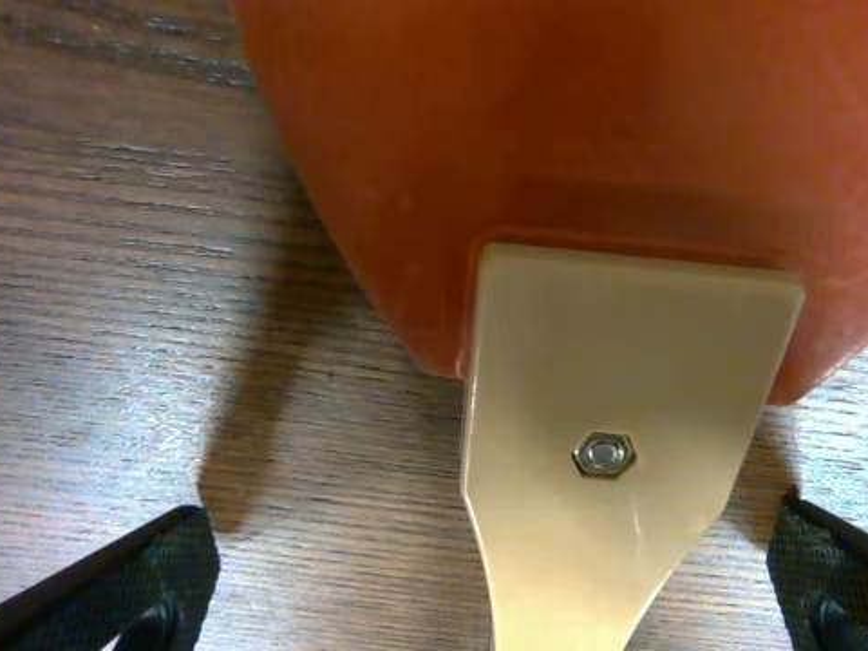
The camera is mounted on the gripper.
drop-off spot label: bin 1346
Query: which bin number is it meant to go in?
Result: bin 1346
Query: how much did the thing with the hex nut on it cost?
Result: i can't tell its price from a photo.
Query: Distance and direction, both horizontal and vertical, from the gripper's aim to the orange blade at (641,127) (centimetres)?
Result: 1.5 cm to the right; 6.4 cm up
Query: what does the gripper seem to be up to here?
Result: probably getting ready to grab the beige part
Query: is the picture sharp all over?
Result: no, it looks a bit soft and blurry in places, especially near the top.
